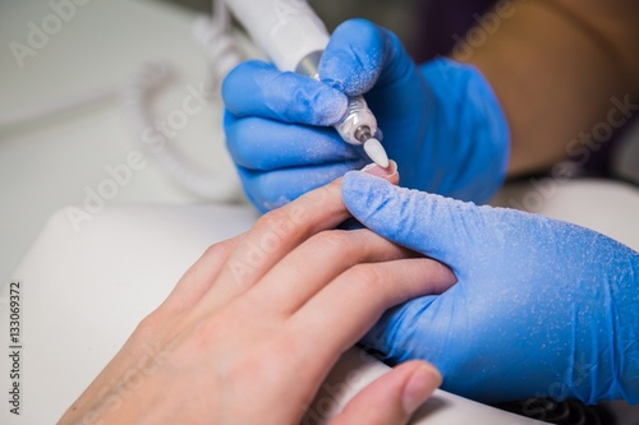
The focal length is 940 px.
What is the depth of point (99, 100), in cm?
54.9
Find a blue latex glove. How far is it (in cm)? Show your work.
Position in the image: (401, 104)
Edge pixels: (225, 119), (506, 124)
Size in pixels = sqrt((506 - 225)^2 + (124 - 119)^2) = 281 px
Actual size ≈ 12.5 cm
Distance = focal length * actual size / size in pixels = 940 * 12.5 / 281 = 41.8 cm
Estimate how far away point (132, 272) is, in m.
0.375
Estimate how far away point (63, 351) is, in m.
0.363
